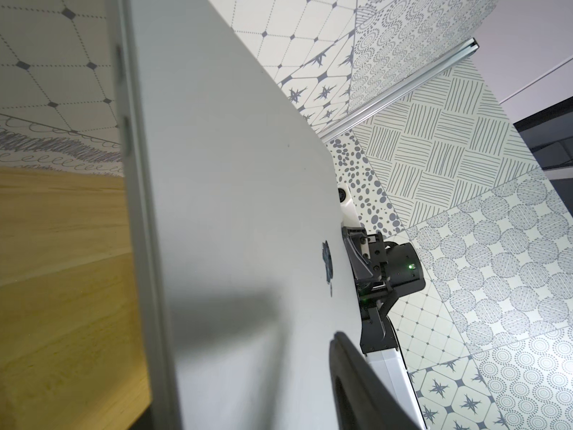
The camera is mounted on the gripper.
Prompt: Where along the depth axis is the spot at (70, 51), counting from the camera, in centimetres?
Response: 17.9

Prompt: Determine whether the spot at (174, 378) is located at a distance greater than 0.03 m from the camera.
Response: Yes.

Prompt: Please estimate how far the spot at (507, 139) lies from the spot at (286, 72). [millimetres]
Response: 608

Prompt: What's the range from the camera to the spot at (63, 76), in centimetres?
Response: 19.5

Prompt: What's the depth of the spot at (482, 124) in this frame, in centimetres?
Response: 63.4

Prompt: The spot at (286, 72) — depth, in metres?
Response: 0.348

